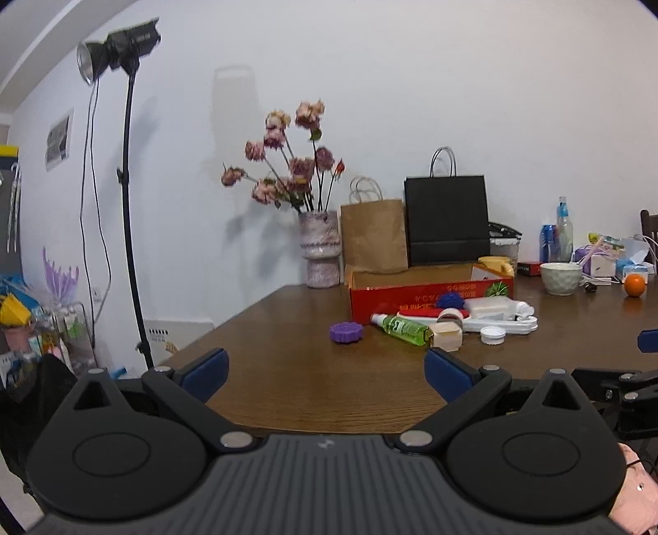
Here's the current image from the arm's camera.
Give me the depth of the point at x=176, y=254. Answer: 1.199 meters.
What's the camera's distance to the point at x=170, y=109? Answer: 1.103 meters.
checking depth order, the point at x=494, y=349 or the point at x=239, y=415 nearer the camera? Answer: The point at x=239, y=415.
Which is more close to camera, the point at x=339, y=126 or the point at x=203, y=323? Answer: The point at x=339, y=126.
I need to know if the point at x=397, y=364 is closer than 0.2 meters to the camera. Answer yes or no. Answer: No.
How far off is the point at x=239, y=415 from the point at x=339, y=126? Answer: 0.972 meters.
